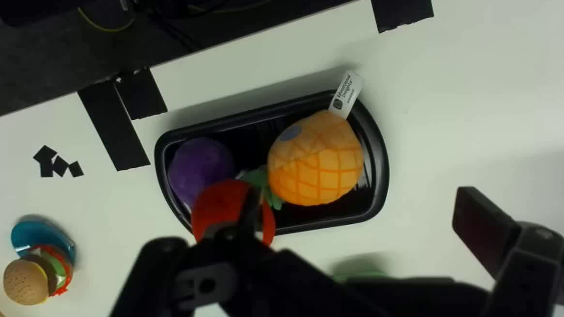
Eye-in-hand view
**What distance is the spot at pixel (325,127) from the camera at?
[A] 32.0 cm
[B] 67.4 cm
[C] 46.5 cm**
[A]

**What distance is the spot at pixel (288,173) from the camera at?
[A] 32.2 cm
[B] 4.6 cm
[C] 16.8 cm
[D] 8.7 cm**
[A]

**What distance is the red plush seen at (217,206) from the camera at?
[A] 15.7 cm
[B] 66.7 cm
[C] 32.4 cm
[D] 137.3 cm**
[C]

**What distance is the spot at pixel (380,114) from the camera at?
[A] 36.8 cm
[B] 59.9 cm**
[A]

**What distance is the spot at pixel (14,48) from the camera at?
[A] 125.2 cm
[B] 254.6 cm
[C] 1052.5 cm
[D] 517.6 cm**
[A]

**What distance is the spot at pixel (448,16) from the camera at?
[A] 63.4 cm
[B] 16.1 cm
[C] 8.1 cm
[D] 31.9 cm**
[D]

